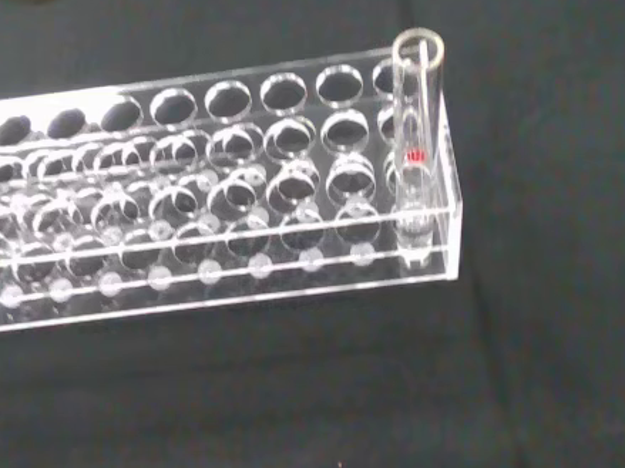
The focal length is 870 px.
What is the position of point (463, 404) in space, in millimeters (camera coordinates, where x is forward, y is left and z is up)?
(373, -63, -72)

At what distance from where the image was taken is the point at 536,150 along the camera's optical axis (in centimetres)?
42.3

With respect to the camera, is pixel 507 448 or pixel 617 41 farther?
pixel 617 41

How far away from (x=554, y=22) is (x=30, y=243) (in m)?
0.29

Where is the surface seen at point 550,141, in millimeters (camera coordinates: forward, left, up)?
(424, -115, 45)

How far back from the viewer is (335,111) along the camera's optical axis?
0.38 meters

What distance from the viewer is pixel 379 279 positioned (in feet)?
1.32

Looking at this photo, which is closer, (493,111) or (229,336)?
(229,336)

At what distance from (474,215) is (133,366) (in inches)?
6.80

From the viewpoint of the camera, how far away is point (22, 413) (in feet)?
1.29

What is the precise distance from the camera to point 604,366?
374 millimetres

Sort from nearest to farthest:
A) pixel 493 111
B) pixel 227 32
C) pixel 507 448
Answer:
pixel 507 448 < pixel 493 111 < pixel 227 32

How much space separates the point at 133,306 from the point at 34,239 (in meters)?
0.06

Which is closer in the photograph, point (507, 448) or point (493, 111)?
point (507, 448)

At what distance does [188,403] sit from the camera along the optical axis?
387 millimetres

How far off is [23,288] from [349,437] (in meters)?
0.17

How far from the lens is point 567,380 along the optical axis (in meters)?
0.37

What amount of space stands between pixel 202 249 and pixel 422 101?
0.15m

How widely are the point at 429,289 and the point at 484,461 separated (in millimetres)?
78

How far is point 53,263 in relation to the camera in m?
0.41

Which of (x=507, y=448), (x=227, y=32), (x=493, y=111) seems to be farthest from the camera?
(x=227, y=32)

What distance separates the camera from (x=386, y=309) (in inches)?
15.56

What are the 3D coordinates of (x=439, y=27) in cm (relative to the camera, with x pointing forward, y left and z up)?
(46.2, -6.7, 11.0)
